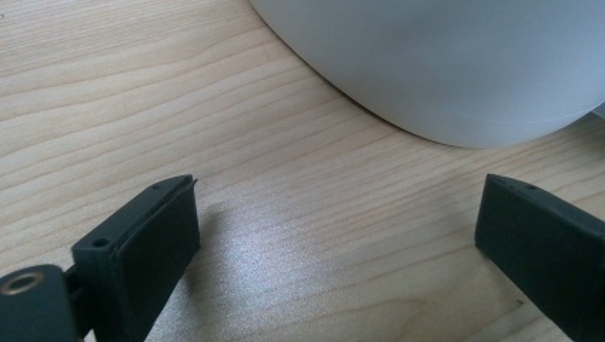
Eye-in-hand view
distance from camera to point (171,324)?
around 9.3 centimetres
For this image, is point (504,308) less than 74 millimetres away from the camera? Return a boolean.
false
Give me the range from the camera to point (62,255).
around 10.1 centimetres
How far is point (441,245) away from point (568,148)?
around 6.9 centimetres
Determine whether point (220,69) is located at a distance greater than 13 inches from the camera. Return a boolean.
false
